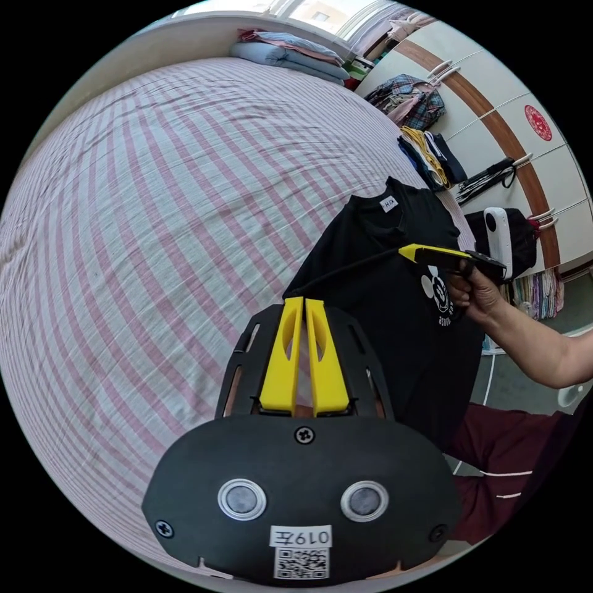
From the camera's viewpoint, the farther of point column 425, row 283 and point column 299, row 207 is point column 425, row 283.
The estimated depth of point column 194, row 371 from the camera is 12 cm.
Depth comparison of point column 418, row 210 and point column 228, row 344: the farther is point column 418, row 210.
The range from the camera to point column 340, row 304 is 19 cm.
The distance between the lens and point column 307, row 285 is 18 cm.
